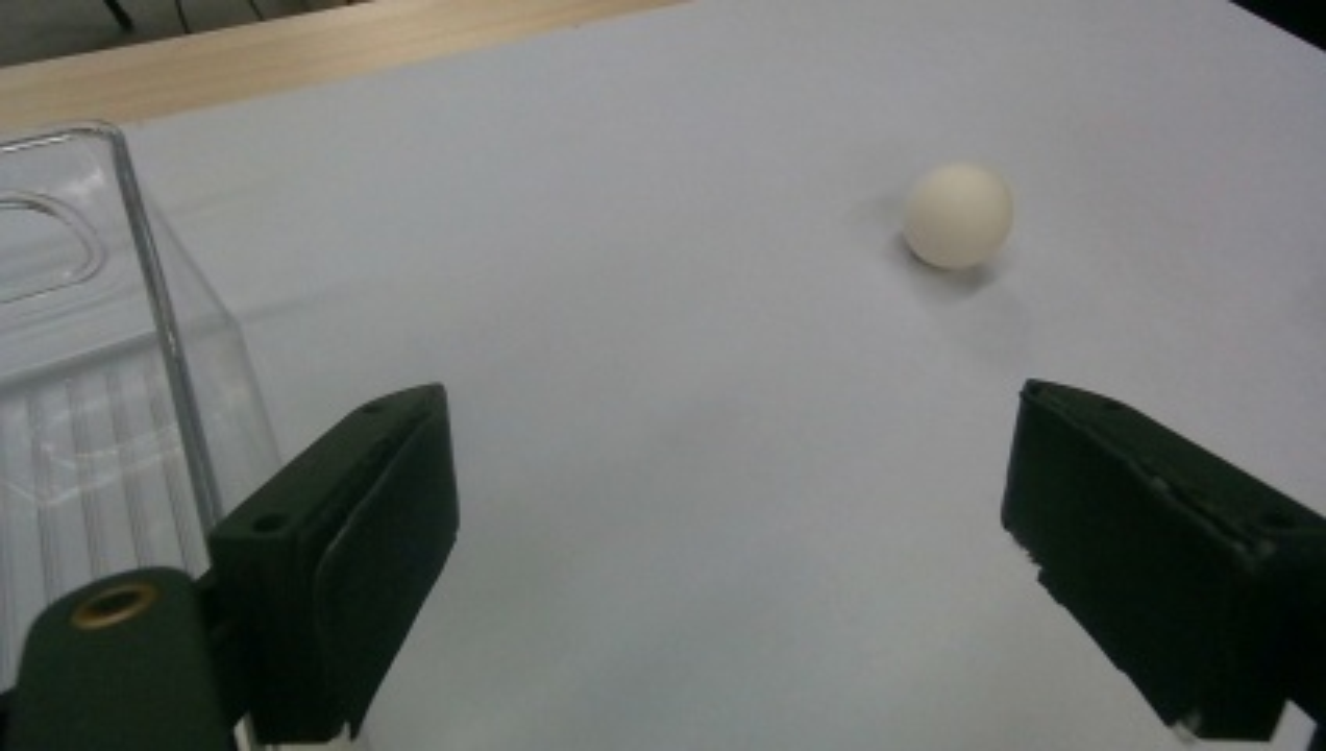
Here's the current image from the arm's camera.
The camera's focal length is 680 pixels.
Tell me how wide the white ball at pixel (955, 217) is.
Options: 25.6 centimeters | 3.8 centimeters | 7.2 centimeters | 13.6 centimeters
3.8 centimeters
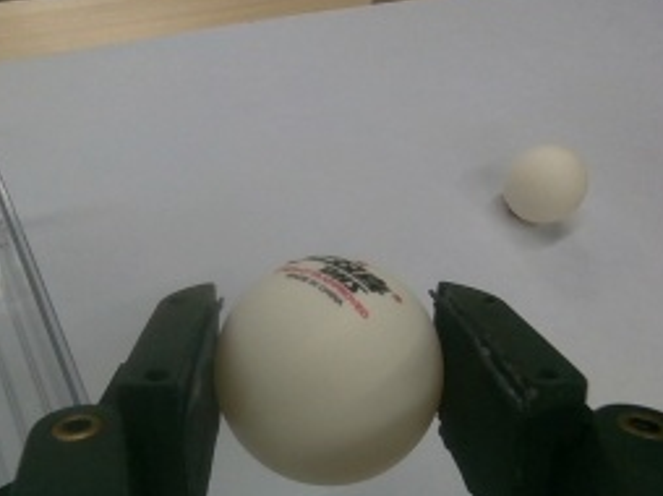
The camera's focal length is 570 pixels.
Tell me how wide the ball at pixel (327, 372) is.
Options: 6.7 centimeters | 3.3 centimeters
3.3 centimeters
